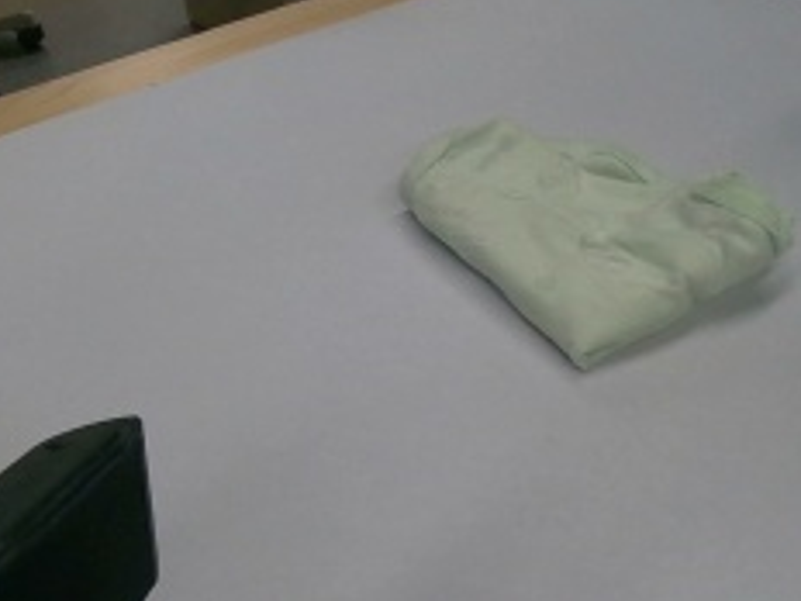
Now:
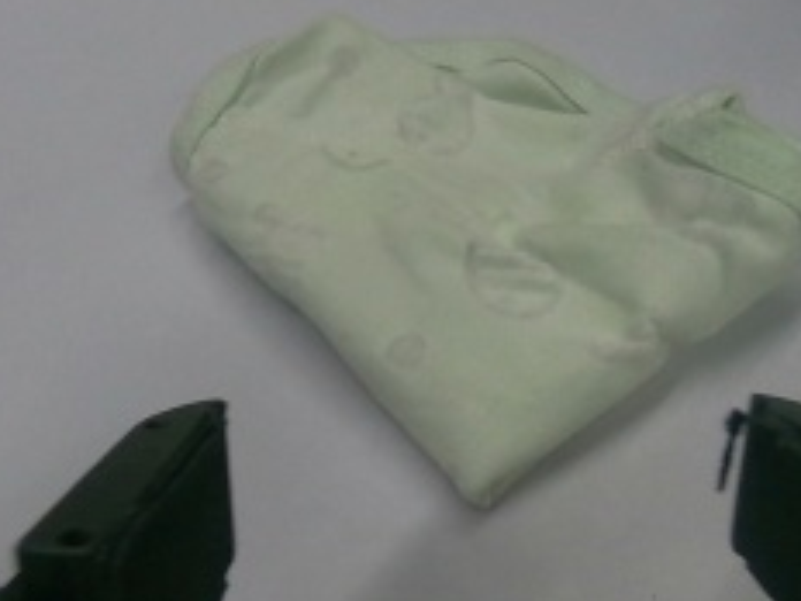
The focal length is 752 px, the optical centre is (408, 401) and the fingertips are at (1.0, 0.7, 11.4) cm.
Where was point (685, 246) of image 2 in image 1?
[703, 241]
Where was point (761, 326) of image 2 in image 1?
[744, 304]
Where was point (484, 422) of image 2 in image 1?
[589, 318]
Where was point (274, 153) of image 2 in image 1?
[465, 186]
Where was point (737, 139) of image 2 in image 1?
[734, 190]
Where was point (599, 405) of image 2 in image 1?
[651, 321]
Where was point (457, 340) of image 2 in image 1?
[574, 279]
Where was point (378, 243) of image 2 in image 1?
[527, 234]
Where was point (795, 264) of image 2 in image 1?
[765, 258]
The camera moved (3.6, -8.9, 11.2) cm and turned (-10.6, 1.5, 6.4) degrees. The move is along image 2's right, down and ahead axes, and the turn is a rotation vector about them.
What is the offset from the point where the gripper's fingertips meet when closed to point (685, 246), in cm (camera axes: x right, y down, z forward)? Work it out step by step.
Match in image 1: (703, 241)
Lens distortion: small
Without the rotation = (703, 241) rotated by (10.6, -1.5, -6.4) degrees = (670, 57)
Disparity in y = 57 - 246 = -189 px
Pixels from centre = 57 - 401 = -344 px
Depth = (focal length × move down - pixels from centre × move ahead) / disparity = (752 × (-8.9) - (-344) × 11.2) / (-189) = (-6692.8 - (-3852.8)) / (-189) = -2840 / (-189) = 15.0 cm
Right of the camera = (x - centre x) × depth / focal length = (685 - 408) × 15.0 / 752 = 5.5 cm
Down from the camera = (y - centre y) × depth / focal length = (246 - 401) × 15.0 / 752 = -3.1 cm
From the fingertips = (right, down, depth) - fingertips = (5.5, -3.1, 15.0) - (1.0, 0.7, 11.4) = (4.5, -3.8, 3.6) cm
Between the fingers? no
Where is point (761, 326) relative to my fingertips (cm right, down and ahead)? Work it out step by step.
Match in image 1: (744, 304)
Lens distortion: small
Without the rotation = (744, 304) rotated by (10.6, -1.5, -6.4) degrees = (715, 122)
Disparity in y = 122 - 326 = -204 px
Pixels from centre = 122 - 401 = -279 px
Depth = (focal length × move down - pixels from centre × move ahead) / disparity = (752 × (-8.9) - (-279) × 11.2) / (-204) = (-6692.8 - (-3124.8)) / (-204) = -3568 / (-204) = 17.5 cm
Right of the camera = (x - centre x) × depth / focal length = (761 - 408) × 17.5 / 752 = 8.2 cm
Down from the camera = (y - centre y) × depth / focal length = (326 - 401) × 17.5 / 752 = -1.7 cm
From the fingertips = (right, down, depth) - fingertips = (8.2, -1.7, 17.5) - (1.0, 0.7, 11.4) = (7.2, -2.4, 6.1) cm
Between the fingers? no
